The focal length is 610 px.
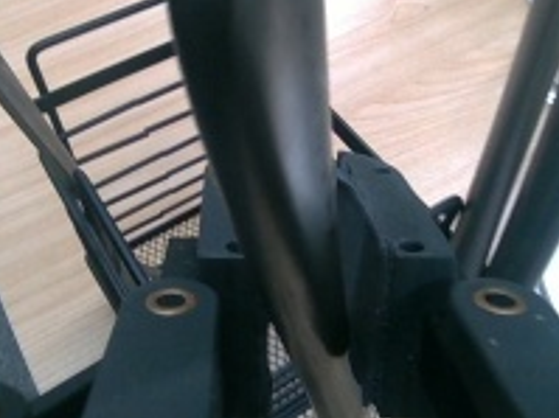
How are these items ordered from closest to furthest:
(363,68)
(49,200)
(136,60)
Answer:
1. (136,60)
2. (49,200)
3. (363,68)

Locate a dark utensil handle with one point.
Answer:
(257,88)

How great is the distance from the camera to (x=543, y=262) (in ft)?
0.432

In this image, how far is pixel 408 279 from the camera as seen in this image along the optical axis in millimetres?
81

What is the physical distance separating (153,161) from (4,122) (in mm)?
96

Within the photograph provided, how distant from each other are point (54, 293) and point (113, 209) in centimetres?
5.2

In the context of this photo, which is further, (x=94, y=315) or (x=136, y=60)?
(x=94, y=315)

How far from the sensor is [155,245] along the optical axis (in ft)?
0.918

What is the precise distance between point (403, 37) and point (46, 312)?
0.271m

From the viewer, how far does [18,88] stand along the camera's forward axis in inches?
5.25

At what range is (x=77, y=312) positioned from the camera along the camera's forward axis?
11.24 inches

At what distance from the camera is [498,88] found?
1.220ft

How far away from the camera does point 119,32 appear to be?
1.275 feet

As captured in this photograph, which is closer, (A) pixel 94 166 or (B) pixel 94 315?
(B) pixel 94 315

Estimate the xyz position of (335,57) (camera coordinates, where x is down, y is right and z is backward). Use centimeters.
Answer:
(-9.6, 3.5, -38.2)

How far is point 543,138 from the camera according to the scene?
0.126m

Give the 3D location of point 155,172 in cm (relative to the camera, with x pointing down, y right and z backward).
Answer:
(-2.0, -6.8, -32.9)

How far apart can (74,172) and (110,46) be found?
24.9 cm
